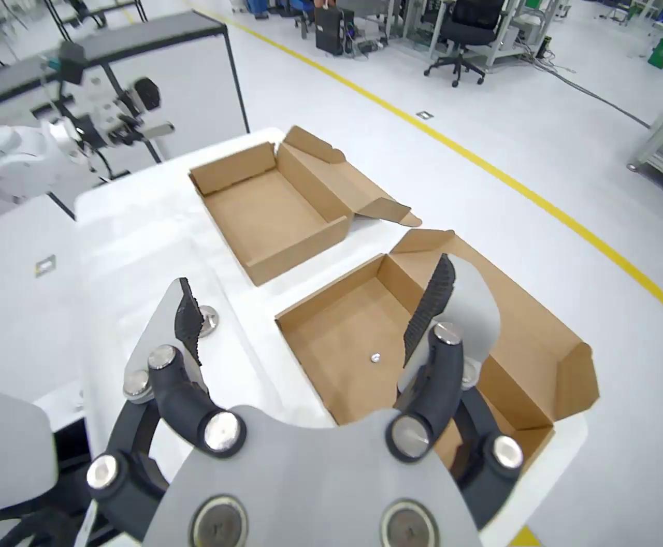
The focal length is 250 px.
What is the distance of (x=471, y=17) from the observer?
2287 mm

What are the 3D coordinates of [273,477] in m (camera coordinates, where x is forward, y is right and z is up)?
(0.051, -0.010, -0.045)

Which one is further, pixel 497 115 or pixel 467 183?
pixel 497 115

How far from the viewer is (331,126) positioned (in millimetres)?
2122

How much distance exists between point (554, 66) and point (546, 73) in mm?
413

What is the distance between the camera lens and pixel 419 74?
106.45 inches

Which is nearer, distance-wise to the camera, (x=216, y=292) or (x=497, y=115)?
(x=216, y=292)

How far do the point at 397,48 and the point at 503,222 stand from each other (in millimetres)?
3110

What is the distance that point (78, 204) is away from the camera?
0.608 metres

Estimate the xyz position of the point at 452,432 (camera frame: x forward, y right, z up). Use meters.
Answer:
(0.325, 0.182, -0.228)

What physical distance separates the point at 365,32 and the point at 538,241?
148.78 inches

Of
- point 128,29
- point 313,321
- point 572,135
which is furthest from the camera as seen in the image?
point 572,135

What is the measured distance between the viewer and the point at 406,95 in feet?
7.971

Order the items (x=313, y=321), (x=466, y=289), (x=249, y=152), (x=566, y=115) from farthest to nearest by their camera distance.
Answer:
(x=566, y=115), (x=249, y=152), (x=313, y=321), (x=466, y=289)

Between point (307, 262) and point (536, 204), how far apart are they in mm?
1889

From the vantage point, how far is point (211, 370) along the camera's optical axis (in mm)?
383

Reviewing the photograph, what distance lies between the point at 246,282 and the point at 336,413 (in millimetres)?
269

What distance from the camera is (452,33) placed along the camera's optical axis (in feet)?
7.782

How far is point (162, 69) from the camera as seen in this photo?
703 millimetres

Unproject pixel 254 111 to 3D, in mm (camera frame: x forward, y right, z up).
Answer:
(2264, -603, 1423)

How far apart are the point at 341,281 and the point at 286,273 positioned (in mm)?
127

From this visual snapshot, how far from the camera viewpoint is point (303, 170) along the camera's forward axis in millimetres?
572

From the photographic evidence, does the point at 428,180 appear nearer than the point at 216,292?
No
